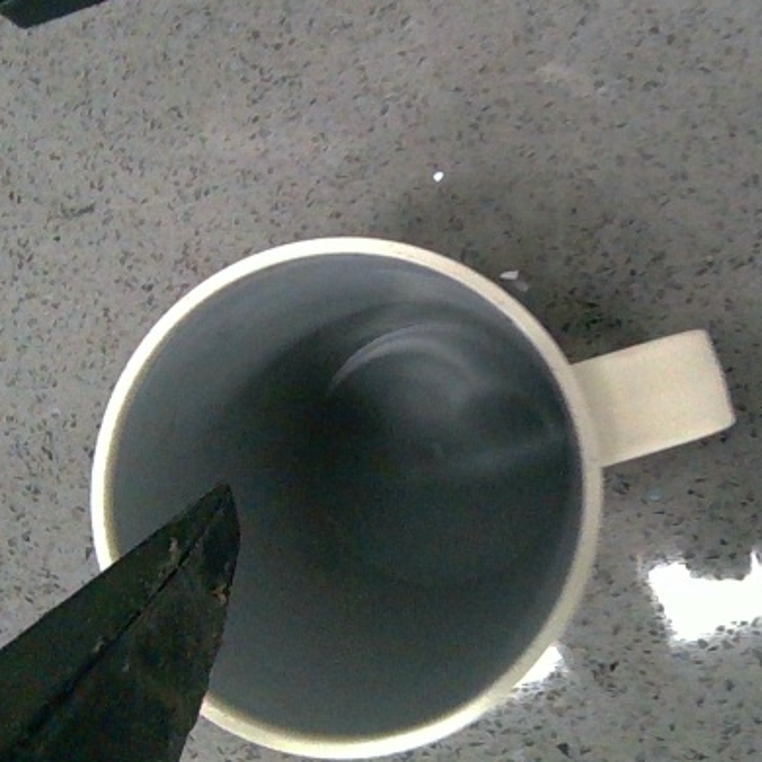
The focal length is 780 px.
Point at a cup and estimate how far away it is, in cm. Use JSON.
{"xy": [407, 438], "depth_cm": 21.6}
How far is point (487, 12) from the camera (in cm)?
22.8
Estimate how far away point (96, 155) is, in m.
0.237
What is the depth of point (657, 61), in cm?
22.1
